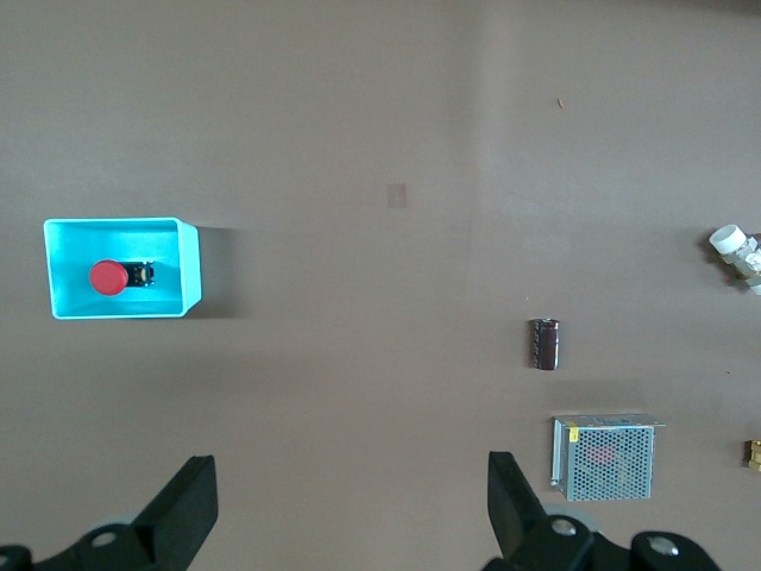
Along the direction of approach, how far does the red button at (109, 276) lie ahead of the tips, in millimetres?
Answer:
329 millimetres more.
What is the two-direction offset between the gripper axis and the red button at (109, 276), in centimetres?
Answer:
The gripper should go 28 centimetres to the left and 5 centimetres up.
